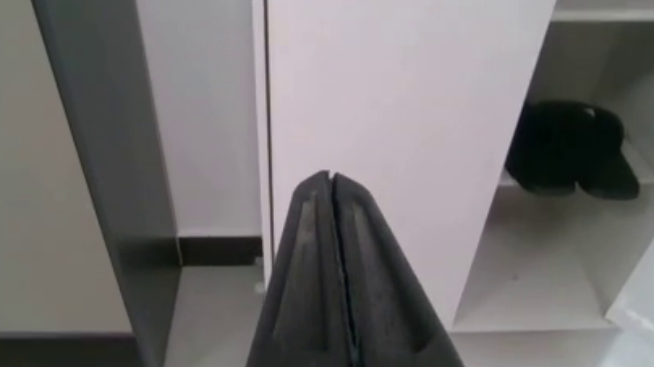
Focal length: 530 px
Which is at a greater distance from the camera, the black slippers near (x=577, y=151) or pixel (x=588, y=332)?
The farther one is pixel (x=588, y=332).
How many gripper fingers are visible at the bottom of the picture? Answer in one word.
Two
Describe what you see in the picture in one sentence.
A closed black gripper points toward a white cabinet panel, with black footwear on a white shelf to the right and a grey panel to the left.
